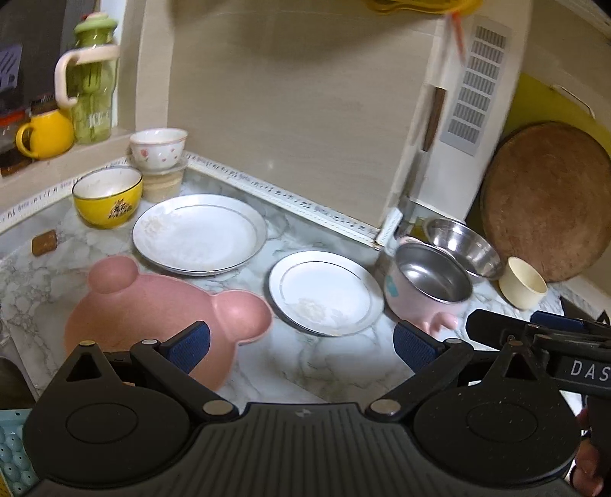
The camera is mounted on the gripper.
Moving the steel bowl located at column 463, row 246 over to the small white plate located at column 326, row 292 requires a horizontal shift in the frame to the left.
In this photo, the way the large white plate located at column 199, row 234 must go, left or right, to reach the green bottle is left.
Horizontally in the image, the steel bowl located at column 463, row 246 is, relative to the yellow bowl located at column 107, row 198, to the right.
